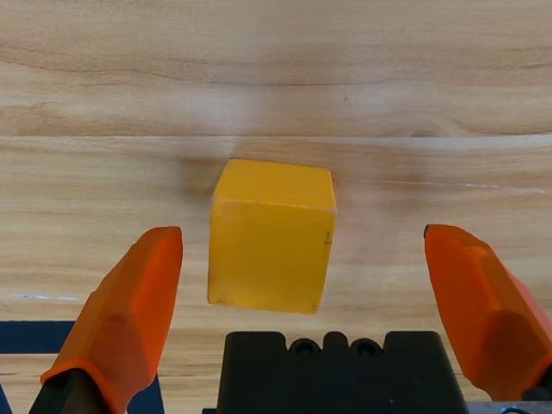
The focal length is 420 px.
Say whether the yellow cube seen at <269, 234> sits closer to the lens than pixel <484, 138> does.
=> yes
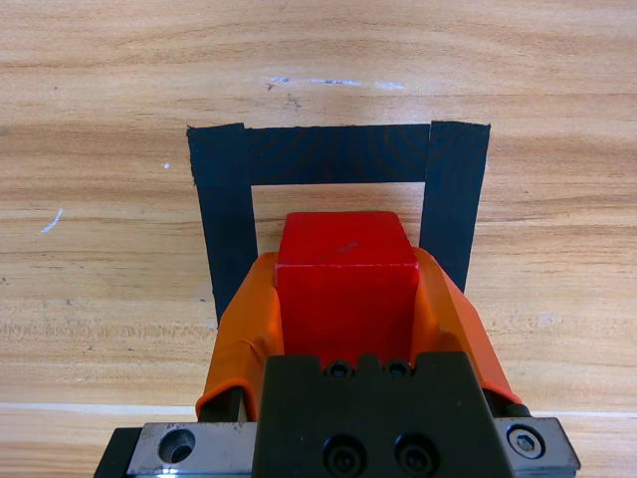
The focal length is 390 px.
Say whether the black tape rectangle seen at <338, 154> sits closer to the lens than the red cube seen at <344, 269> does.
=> no
